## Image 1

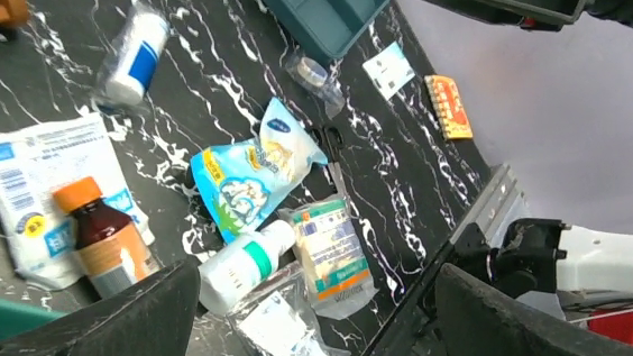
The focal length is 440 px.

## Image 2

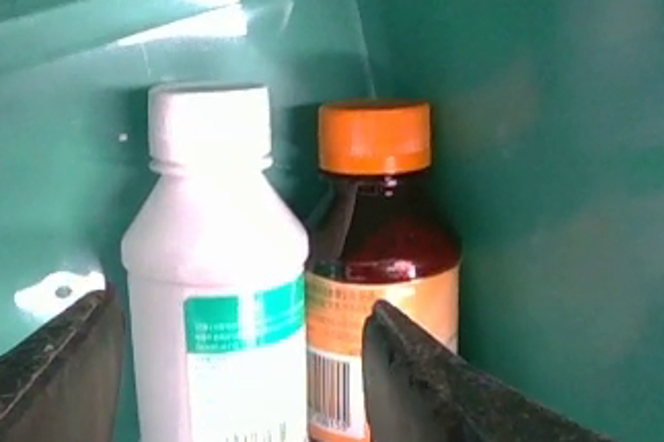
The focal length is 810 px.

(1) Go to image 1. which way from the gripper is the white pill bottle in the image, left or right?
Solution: left
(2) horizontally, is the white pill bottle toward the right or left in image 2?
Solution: left
